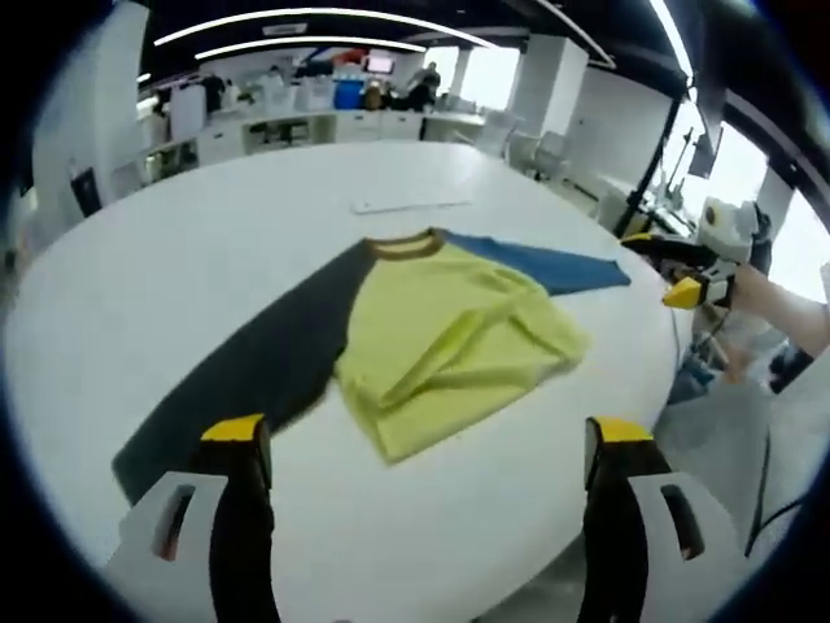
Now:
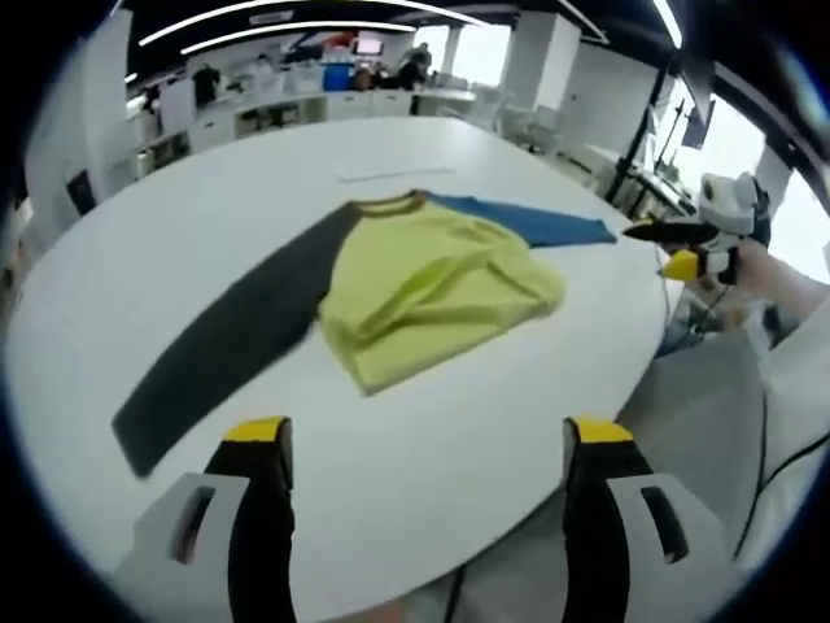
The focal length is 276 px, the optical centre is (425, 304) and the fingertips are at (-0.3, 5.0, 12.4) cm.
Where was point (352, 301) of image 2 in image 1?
[372, 363]
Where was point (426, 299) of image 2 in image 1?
[449, 361]
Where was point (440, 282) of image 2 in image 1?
[464, 340]
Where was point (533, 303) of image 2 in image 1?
[556, 360]
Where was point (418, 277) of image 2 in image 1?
[441, 335]
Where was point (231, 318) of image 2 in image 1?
[240, 369]
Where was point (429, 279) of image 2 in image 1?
[453, 338]
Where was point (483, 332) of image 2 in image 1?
[507, 394]
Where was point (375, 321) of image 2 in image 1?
[399, 388]
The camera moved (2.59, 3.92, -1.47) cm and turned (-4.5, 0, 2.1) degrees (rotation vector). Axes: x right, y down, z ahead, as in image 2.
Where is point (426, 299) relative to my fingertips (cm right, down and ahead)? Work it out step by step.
Same point in image 1: (449, 361)
Lens distortion: small
Corrected for the turn = (449, 361) rotated by (4.5, 0, -2.1) degrees = (450, 338)
Shift in y = 338 - 299 = 39 px
Pixels from centre = 338 - 304 = 34 px
Depth = (focal length * move down - pixels from centre * move ahead) / shift = (276 * 3.92 - 34 * (-1.47)) / 39 = (1081.92 - (-49.98)) / 39 = 1131.9 / 39 = 29.0 cm
Right of the camera = (x - centre x) * depth / focal length = (426 - 425) * 29.0 / 276 = 0.1 cm
Down from the camera = (y - centre y) * depth / focal length = (299 - 304) * 29.0 / 276 = -0.5 cm
Offset = (right, down, depth) - fingertips = (0.1, -0.5, 29.0) - (-0.3, 5.0, 12.4) = (0.4, -5.5, 16.6) cm
Between the fingers? no
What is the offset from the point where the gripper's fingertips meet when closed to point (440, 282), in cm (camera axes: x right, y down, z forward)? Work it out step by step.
Same point in image 1: (464, 340)
Lens distortion: small
Corrected for the turn = (464, 340) rotated by (4.5, 0, -2.1) degrees = (465, 317)
Shift in y = 317 - 282 = 35 px
Pixels from centre = 317 - 304 = 13 px
Depth = (focal length * move down - pixels from centre * move ahead) / shift = (276 * 3.92 - 13 * (-1.47)) / 35 = (1081.92 - (-19.11)) / 35 = 1101.03 / 35 = 31.5 cm
Right of the camera = (x - centre x) * depth / focal length = (440 - 425) * 31.5 / 276 = 1.7 cm
Down from the camera = (y - centre y) * depth / focal length = (282 - 304) * 31.5 / 276 = -2.5 cm
Offset = (right, down, depth) - fingertips = (1.7, -2.5, 31.5) - (-0.3, 5.0, 12.4) = (2.0, -7.5, 19.1) cm
Between the fingers? no
